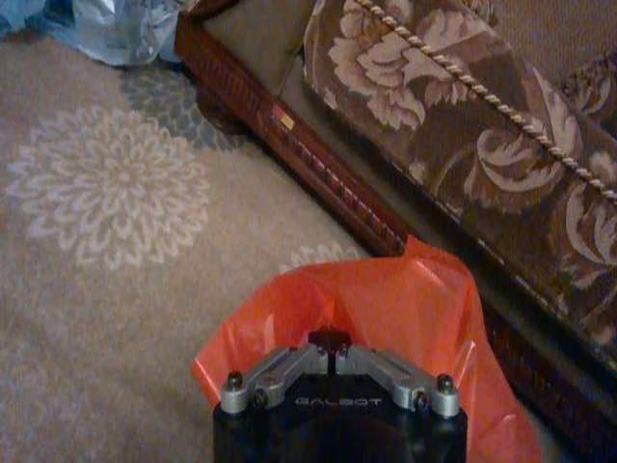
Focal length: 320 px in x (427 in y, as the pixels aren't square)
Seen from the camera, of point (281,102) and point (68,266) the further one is point (281,102).
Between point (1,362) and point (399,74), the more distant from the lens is point (399,74).
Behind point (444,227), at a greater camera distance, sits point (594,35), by 39.8 cm.
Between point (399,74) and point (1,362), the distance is 64.2 cm.
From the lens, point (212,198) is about 69.3 cm away.
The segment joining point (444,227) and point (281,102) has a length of 41.6 cm.
